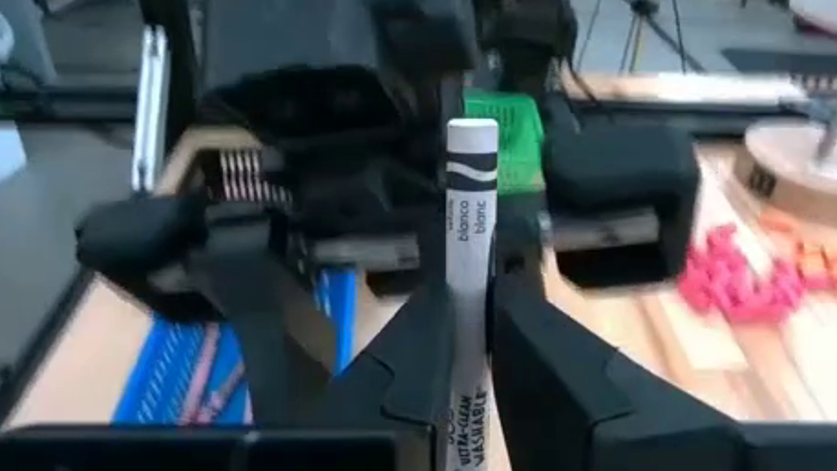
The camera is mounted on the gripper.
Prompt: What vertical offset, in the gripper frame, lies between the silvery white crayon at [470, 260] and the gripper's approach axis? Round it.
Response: up: 1 centimetre

